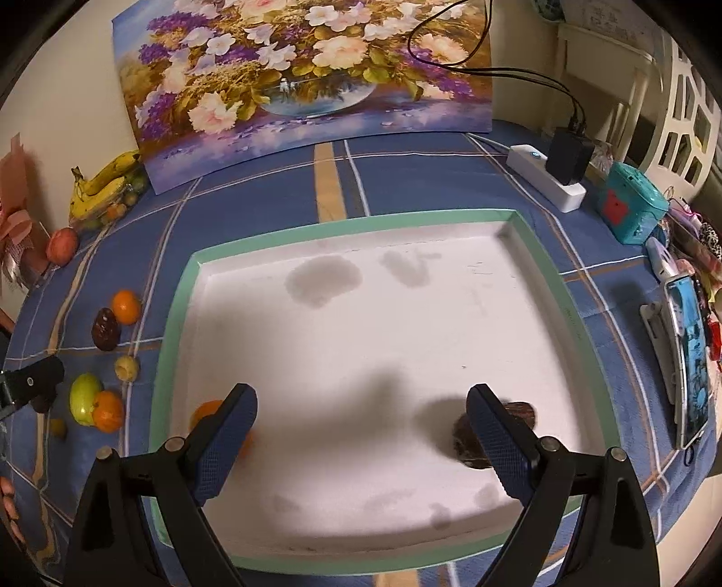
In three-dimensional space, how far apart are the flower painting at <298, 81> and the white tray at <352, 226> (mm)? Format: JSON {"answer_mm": 275}
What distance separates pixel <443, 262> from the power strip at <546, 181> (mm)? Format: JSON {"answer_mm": 204}
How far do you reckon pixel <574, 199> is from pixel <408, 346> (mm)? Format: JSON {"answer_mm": 280}
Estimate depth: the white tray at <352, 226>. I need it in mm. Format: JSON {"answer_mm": 213}
